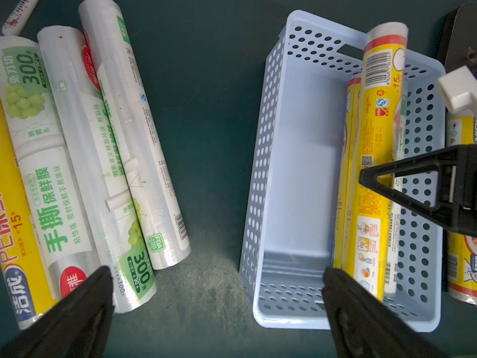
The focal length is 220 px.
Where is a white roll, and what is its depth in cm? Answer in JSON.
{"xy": [163, 225], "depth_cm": 24.2}
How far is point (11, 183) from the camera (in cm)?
22.3
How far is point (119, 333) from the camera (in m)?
0.27
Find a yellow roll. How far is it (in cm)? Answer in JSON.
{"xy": [387, 37], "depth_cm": 24.3}
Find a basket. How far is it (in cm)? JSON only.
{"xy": [287, 246], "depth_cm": 32.2}
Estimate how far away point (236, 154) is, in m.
0.32
